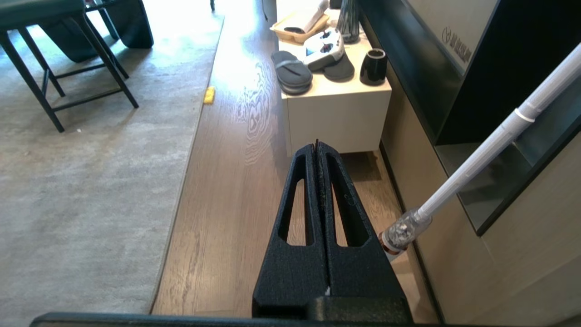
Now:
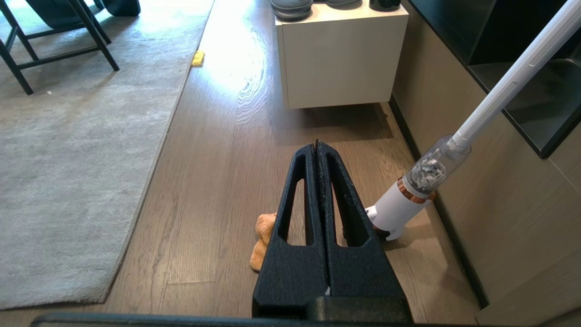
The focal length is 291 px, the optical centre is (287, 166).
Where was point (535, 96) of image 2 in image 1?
[482, 177]
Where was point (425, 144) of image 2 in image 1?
[406, 192]
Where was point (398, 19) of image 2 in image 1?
[383, 93]
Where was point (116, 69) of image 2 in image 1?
[136, 106]
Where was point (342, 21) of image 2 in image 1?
[337, 95]
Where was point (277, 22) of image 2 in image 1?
[282, 94]
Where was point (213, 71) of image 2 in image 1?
[223, 109]
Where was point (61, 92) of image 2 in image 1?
[89, 130]
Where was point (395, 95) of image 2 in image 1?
[383, 141]
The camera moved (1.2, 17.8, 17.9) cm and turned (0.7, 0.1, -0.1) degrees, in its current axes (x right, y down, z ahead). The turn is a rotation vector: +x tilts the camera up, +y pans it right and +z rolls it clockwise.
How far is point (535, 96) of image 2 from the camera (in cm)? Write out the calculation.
Same point in image 1: (482, 177)
Lens distortion: too large to triangulate
Depth ≈ 56.1 cm
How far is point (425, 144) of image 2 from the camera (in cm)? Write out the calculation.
Same point in image 1: (406, 192)
Lens distortion: small
With the camera's turn undone = (406, 192) rotated by (-0.7, -0.1, 0.1) degrees = (405, 196)
Shift in y = 196 - 144 = 52 px
Pixels from centre = 196 - 166 = 30 px
Depth = (focal length * move down - pixels from centre * move ahead) / shift = (291 * 17.8 - 30 * 17.9) / 52 = (5179.8 - 537) / 52 = 4642.8 / 52 = 89.3 cm
